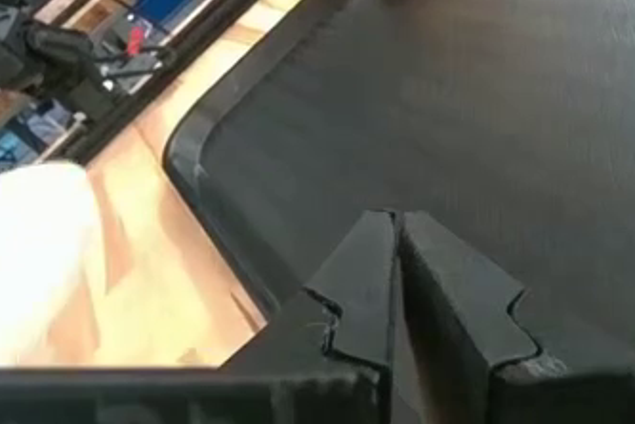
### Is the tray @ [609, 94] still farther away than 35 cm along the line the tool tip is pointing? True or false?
False.

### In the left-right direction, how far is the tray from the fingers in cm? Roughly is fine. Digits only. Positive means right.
11

